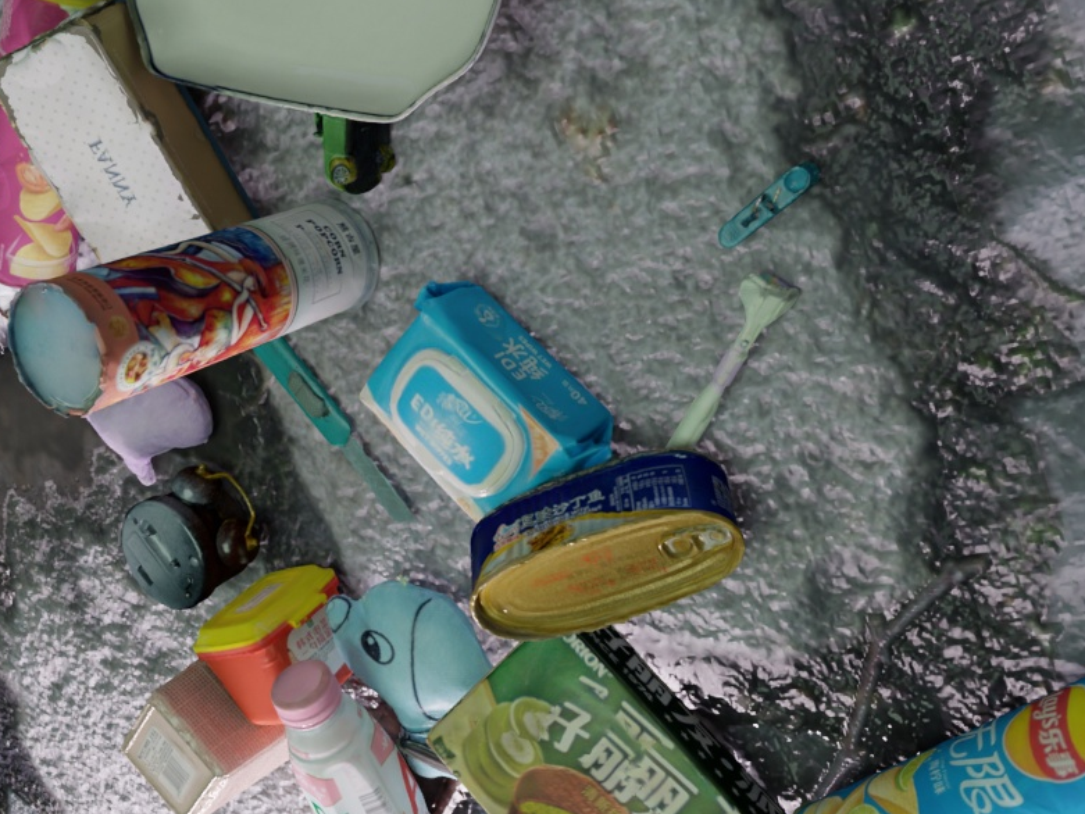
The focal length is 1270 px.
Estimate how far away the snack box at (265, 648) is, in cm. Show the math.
Edges: (208, 668), (339, 579)
True size across the line of sight ≈ 10.6 cm
Size in pixels = sqrt((339 - 208)^2 + (668 - 579)^2) = 158 px
Depth = focal length * true size / size in pixels = 1270 * 10.6 / 158 = 85.2 cm
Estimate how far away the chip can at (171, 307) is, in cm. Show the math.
Edges: (14, 363), (379, 251)
True size across the line of sight ≈ 20.7 cm
Size in pixels = sqrt((379 - 14)^2 + (363 - 251)^2) = 382 px
Depth = focal length * true size / size in pixels = 1270 * 20.7 / 382 = 68.8 cm
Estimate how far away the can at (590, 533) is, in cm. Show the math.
Edges: (472, 590), (733, 502)
True size across the line of sight ≈ 14.5 cm
Size in pixels = sqrt((733 - 472)^2 + (590 - 502)^2) = 275 px
Depth = focal length * true size / size in pixels = 1270 * 14.5 / 275 = 67.0 cm
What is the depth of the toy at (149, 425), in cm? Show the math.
Edges: (114, 452), (197, 384)
True size across the line of sight ≈ 7.5 cm
Size in pixels = sqrt((197 - 114)^2 + (452 - 384)^2) = 107 px
Depth = focal length * true size / size in pixels = 1270 * 7.5 / 107 = 89.0 cm
